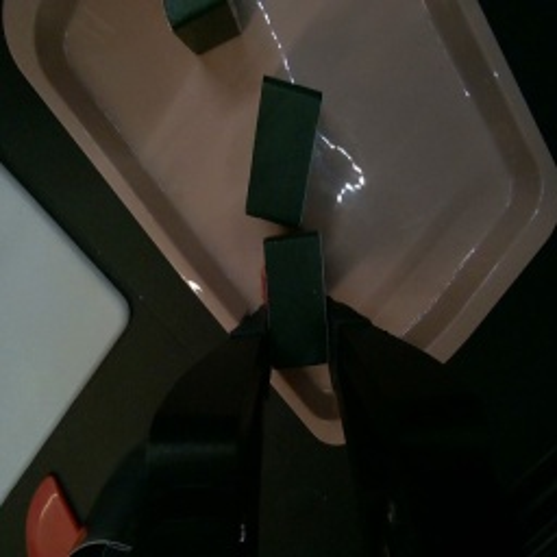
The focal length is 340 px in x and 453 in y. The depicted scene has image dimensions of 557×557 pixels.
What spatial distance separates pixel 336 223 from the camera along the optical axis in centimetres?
16.3

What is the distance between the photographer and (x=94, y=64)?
0.146 m

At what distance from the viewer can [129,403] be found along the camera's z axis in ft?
0.589

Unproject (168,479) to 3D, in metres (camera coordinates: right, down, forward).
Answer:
(-0.023, 0.031, 0.070)

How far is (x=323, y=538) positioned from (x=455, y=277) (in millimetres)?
137

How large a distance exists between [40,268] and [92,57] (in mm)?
81

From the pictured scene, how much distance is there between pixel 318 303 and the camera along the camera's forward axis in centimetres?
11.9

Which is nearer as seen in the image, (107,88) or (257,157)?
(257,157)

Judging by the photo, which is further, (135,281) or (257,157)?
(135,281)

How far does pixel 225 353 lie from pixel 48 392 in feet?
0.459

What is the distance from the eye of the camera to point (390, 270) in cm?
16.7

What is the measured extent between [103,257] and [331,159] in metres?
0.115

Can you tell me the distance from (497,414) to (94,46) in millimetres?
241

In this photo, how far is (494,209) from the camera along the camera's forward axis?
16.4cm

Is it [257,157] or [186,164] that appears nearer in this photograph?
[257,157]

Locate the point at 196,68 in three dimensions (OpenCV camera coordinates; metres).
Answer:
(-0.037, -0.069, 0.148)

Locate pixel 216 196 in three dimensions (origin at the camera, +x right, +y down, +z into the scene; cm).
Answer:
(-3.0, -2.9, 15.9)

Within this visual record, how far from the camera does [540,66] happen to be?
0.505 ft

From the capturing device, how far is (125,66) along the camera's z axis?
0.149 meters

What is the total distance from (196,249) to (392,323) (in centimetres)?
9.9

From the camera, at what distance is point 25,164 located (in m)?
0.156
